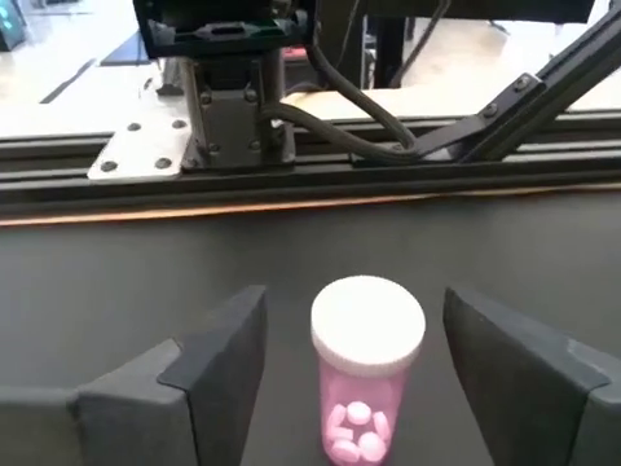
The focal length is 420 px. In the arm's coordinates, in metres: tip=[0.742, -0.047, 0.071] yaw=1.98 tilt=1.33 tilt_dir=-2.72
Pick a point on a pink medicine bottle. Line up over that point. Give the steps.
Pink medicine bottle: at (366, 368)
Going straight down, the gripper lands at: (352, 310)
Error right in the picture ≈ 0.001 m
Error up in the picture ≈ -0.022 m
Picture right, in the arm's axes = (cos(yaw), sin(yaw)) = (cos(1.98), sin(1.98)) = (-0.398, 0.917)
Picture up, in the arm's axes = (-sin(yaw), cos(yaw)) = (-0.917, -0.398)
Move = error right × picture right + error up × picture up = 0.001 × (-0.398, 0.917) + (-0.022) × (-0.917, -0.398) = (0.020, 0.010) m
New position = tip + move = (0.742, -0.047) + (0.020, 0.010) = (0.762, -0.037) m
Distance to move = √(0.020² + 0.010²) = 0.022 m
Lined up before the move (within 0.02 m)? 0.022 ≥ 0.02, so no
